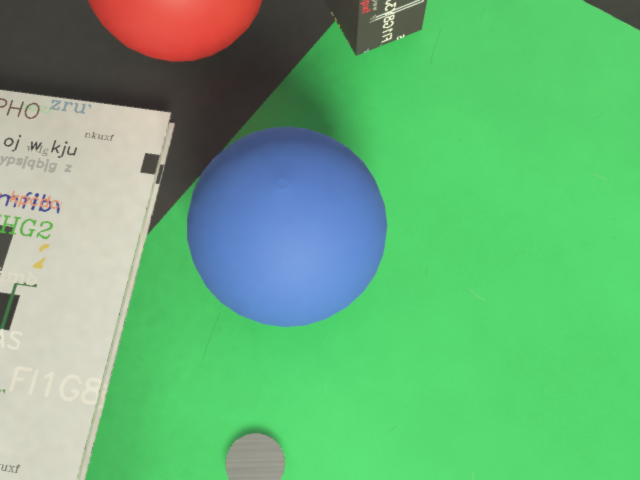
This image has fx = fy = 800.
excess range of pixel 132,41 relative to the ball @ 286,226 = 0.065m
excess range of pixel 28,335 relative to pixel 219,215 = 0.038m
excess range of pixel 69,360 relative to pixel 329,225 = 0.038m
